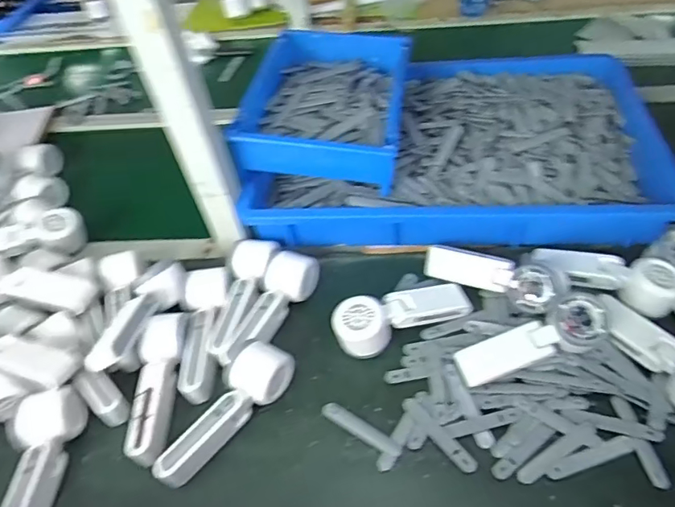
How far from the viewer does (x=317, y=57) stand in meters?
0.84

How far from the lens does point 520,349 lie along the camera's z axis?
0.59m

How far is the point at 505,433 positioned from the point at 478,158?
39.0cm

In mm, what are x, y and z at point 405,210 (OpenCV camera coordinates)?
(90, -57, 678)

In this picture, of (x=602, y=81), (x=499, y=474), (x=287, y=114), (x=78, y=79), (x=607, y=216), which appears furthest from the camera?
(x=78, y=79)

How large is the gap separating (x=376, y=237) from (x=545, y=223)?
0.21 meters

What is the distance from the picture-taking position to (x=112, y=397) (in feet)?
1.94

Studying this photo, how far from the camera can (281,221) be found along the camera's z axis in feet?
2.27

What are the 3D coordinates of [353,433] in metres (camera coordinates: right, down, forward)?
(0.019, 0.194, 0.570)

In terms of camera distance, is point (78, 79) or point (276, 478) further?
point (78, 79)

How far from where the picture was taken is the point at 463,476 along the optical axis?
0.53 m

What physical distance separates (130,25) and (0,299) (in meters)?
0.39

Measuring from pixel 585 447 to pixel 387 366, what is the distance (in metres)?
0.22

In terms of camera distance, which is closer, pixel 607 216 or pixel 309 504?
pixel 309 504

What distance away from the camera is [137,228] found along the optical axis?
1235mm

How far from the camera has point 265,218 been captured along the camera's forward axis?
0.69m

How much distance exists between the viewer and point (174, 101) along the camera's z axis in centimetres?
56.7

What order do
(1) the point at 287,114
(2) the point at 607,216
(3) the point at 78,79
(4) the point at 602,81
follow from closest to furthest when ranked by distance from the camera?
1. (2) the point at 607,216
2. (1) the point at 287,114
3. (4) the point at 602,81
4. (3) the point at 78,79

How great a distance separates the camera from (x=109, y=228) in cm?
121.9

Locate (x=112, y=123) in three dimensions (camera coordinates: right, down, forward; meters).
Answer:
(-0.461, -0.269, 1.083)

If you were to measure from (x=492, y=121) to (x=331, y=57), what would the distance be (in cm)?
28.0

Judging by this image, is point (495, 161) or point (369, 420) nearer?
point (369, 420)

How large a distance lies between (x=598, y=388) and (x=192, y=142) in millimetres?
531
